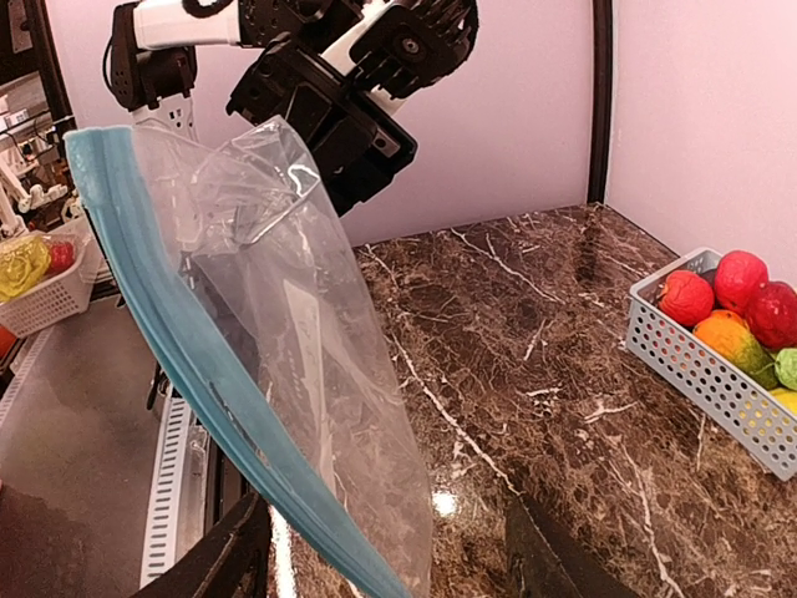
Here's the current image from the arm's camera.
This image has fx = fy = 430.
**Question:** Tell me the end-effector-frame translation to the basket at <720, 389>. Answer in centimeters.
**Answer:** 34.5 cm right, 14.4 cm down, 20.9 cm forward

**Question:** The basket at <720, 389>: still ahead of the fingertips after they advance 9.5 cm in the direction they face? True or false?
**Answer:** true

